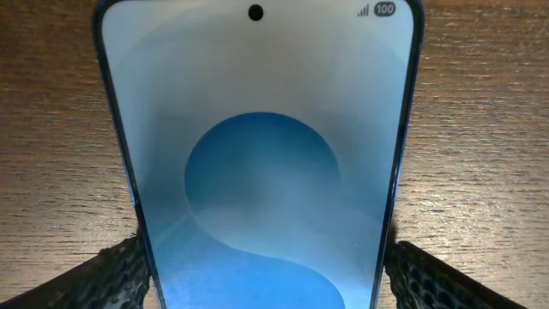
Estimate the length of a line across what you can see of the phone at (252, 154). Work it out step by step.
Physical size ≈ 8.0 cm
Opposite edges: (123, 154), (401, 154)
Size in the image = 401 − 123 = 278 px
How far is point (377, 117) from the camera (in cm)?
7.5
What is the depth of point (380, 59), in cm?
7.0
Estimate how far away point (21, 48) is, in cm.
7.3
